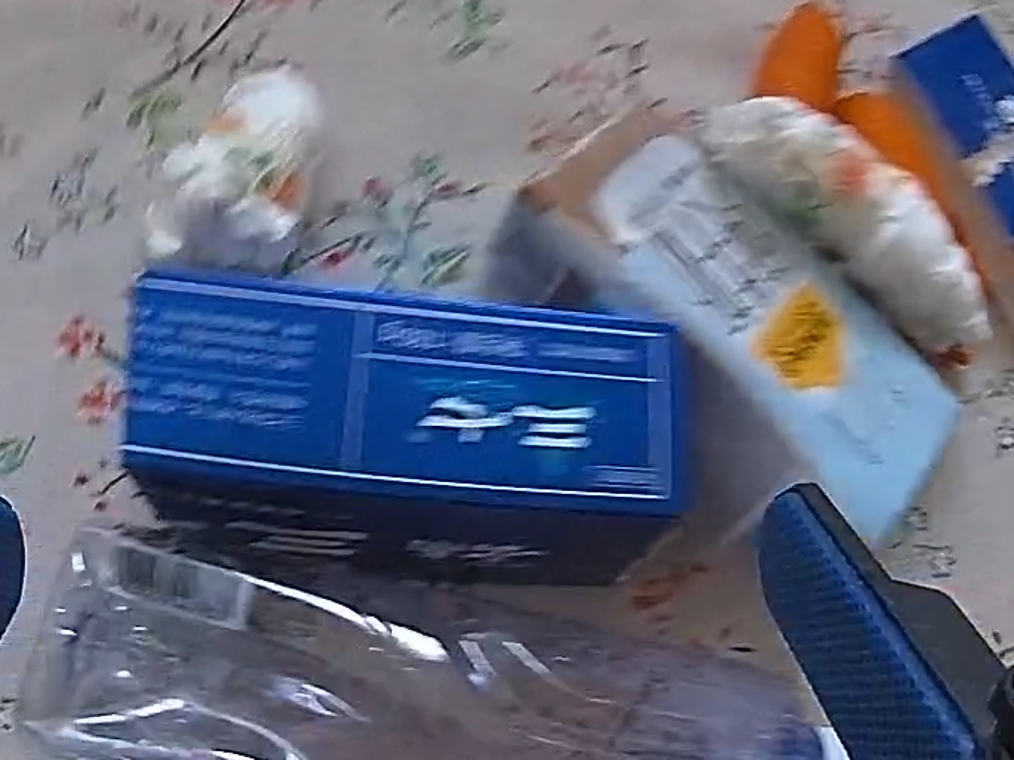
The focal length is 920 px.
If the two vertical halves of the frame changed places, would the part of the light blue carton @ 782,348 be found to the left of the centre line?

yes

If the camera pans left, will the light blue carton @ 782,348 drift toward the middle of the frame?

no

